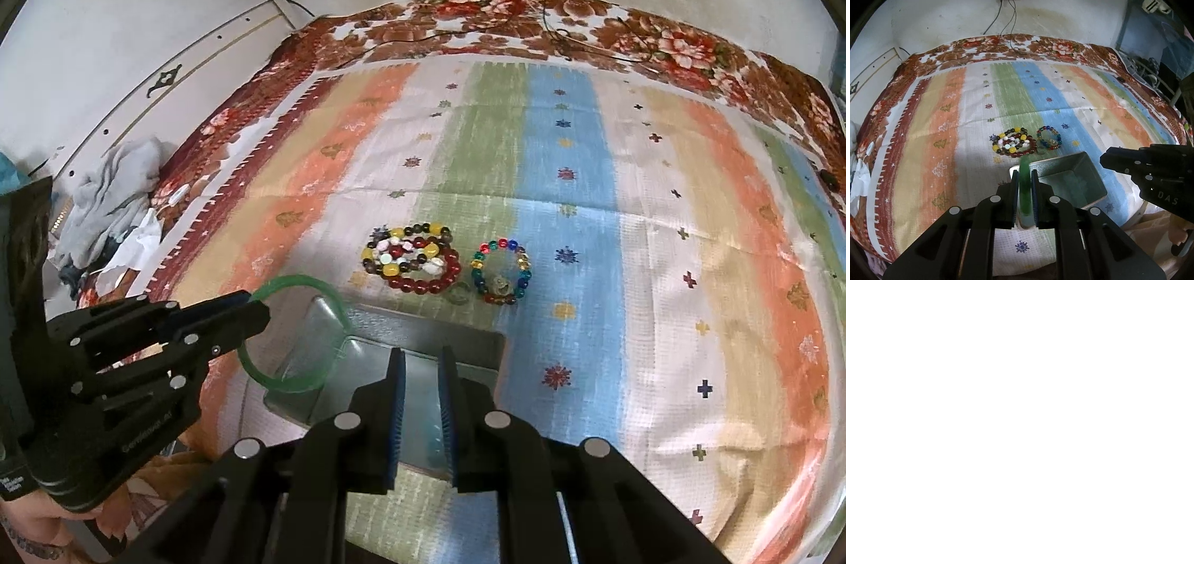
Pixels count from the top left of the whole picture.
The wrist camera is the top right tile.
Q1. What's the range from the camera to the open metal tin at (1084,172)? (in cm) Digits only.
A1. 22.3

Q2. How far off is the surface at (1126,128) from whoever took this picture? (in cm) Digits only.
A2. 37.4

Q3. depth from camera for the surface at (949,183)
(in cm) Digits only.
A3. 21.8

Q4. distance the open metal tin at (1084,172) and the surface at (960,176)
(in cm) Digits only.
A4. 23.7

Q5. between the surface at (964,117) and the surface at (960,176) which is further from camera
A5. surface at (964,117)

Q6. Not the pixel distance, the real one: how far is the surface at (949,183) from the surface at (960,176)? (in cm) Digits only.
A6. 2.7

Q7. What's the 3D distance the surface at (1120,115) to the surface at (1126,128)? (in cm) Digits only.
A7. 7.5

